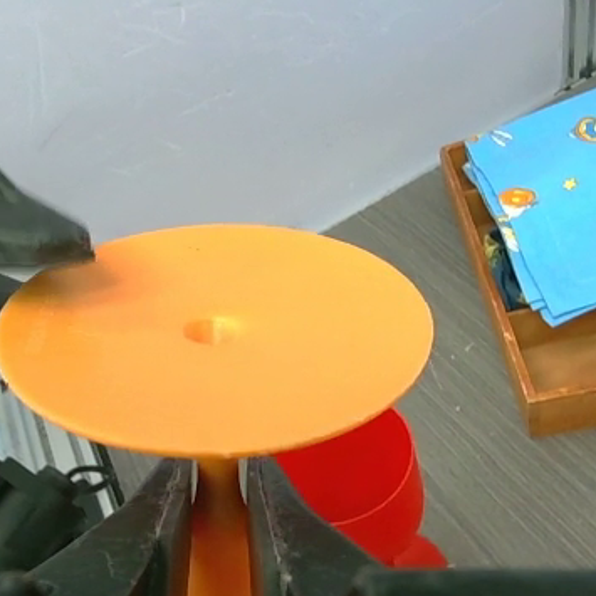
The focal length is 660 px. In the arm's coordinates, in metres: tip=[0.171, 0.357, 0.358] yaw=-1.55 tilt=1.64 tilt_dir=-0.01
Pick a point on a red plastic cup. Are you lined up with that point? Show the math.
Red plastic cup: pixel (358, 479)
Where the gripper would land if lowered vertically: (218, 469)
Error right in the picture ≈ 0.009 m
Error up in the picture ≈ 0.149 m
Picture right, in the arm's axes = (cos(yaw), sin(yaw)) = (cos(-1.55), sin(-1.55)) = (0.021, -1.000)
Picture up, in the arm's axes = (-sin(yaw), cos(yaw)) = (1.000, 0.021)
Move = error right · picture right + error up · picture up = 0.009 · (0.021, -1.000) + 0.149 · (1.000, 0.021) = (0.149, -0.006) m
Target = tip + move = (0.171, 0.357) + (0.149, -0.006) = (0.320, 0.351) m
Length of the move = √(0.149² + (-0.006)²) = 0.149 m
Lined up (within 0.02 m)? 0.149 ≥ 0.02, so no
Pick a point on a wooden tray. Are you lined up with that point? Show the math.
Wooden tray: pixel (559, 390)
Where the gripper would land if lowered vertically: (218, 469)
Error right in the picture ≈ 0.154 m
Error up in the picture ≈ 0.231 m
Picture right, in the arm's axes = (cos(yaw), sin(yaw)) = (cos(-1.55), sin(-1.55)) = (0.021, -1.000)
Picture up, in the arm's axes = (-sin(yaw), cos(yaw)) = (1.000, 0.021)
Move = error right · picture right + error up · picture up = 0.154 · (0.021, -1.000) + 0.231 · (1.000, 0.021) = (0.234, -0.149) m
Target = tip + move = (0.171, 0.357) + (0.234, -0.149) = (0.405, 0.208) m
Length of the move = √(0.234² + (-0.149)²) = 0.277 m
Lined up (within 0.02 m)? 0.277 ≥ 0.02, so no
